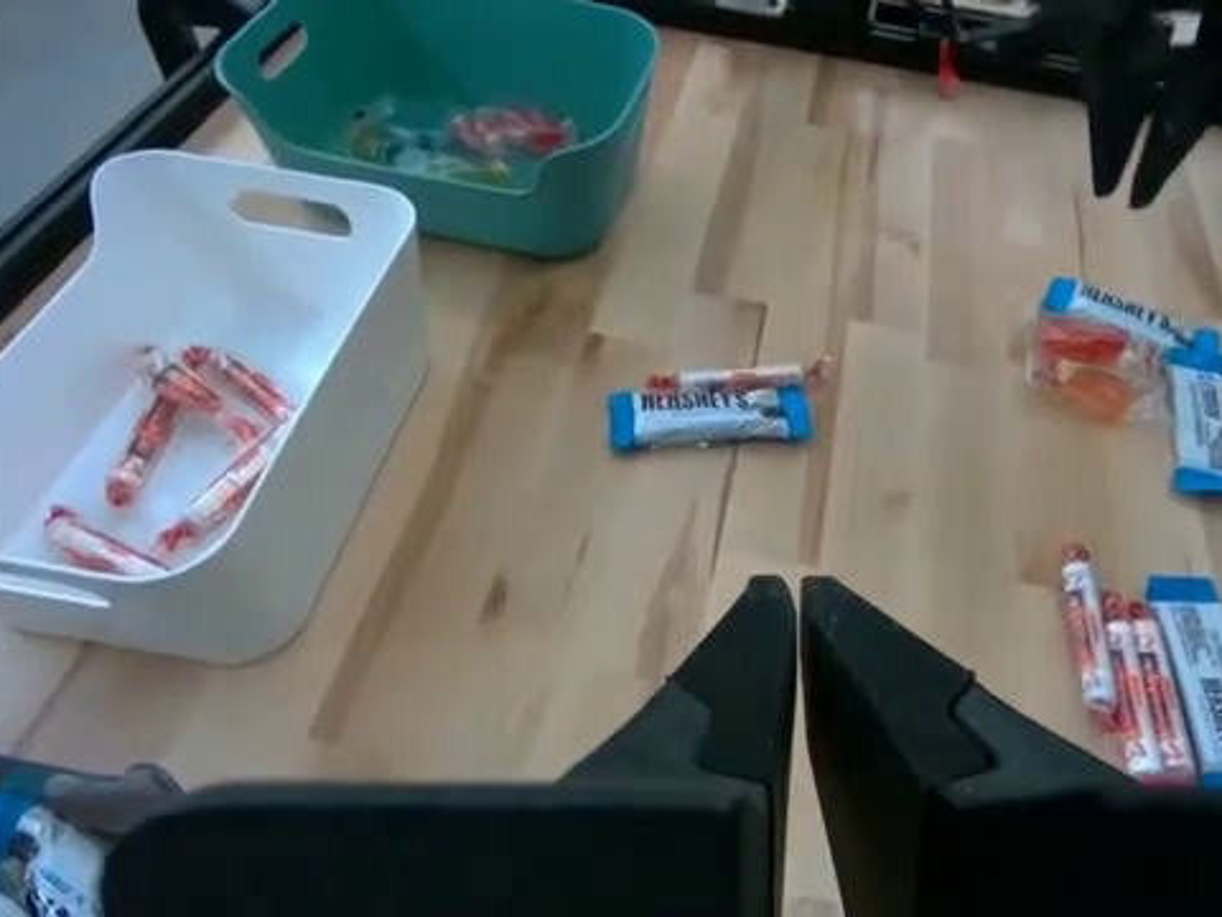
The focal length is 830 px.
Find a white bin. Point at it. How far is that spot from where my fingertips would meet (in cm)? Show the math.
Where the fingertips would meet: pixel (799, 610), depth ≈ 11.0 cm
White bin: pixel (54, 383), depth ≈ 32.9 cm
Ahead = object depth - fingertip depth = 32.9 - 11.0 = 21.9 cm
Right of the fingertips ≈ -28.0 cm
Down from the fingertips ≈ -5.2 cm
Straight-line distance = sqrt(ahead^2 + right^2 + down^2) = sqrt(21.9^2 + (-28.0)^2 + (-5.2)^2) = 35.9 cm
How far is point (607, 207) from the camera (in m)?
0.441
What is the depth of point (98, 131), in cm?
182.7
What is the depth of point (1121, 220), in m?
0.522
